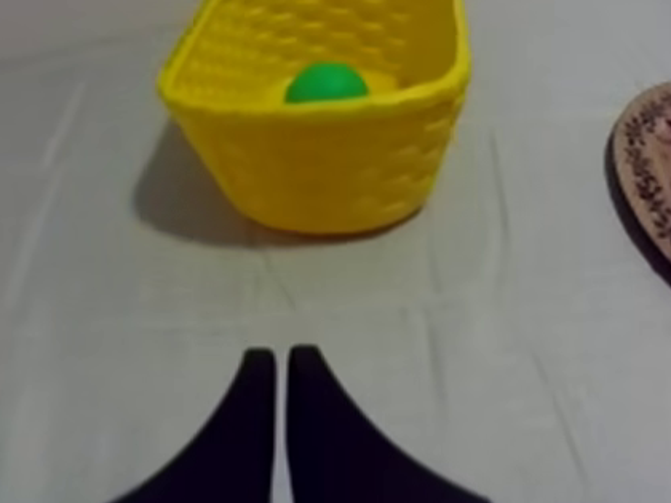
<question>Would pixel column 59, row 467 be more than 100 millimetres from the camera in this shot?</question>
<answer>Yes</answer>
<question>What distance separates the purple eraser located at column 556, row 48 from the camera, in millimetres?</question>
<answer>Not found</answer>
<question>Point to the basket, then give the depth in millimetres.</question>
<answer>column 336, row 173, 356 millimetres</answer>
